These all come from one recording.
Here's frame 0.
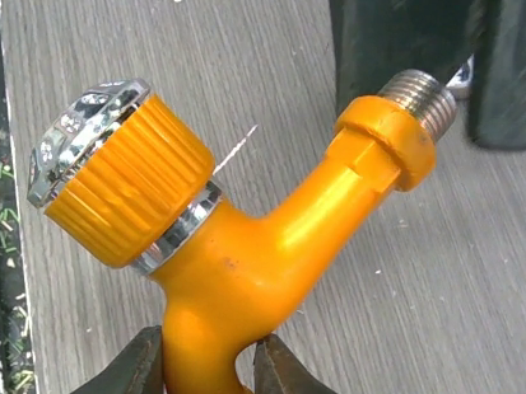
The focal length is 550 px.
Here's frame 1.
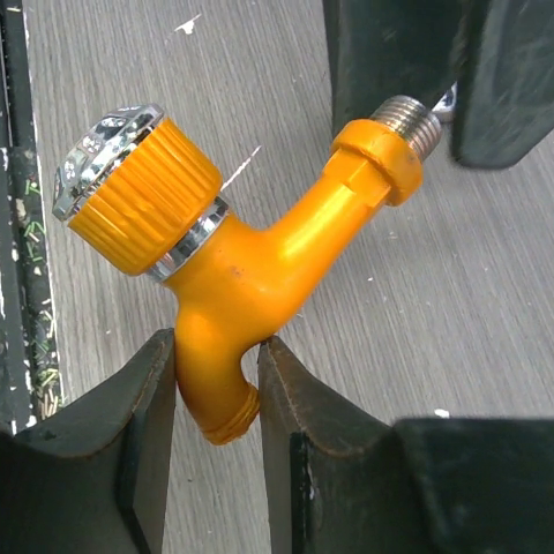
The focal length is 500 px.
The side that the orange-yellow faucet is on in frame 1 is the left.
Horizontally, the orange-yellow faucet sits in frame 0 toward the left.
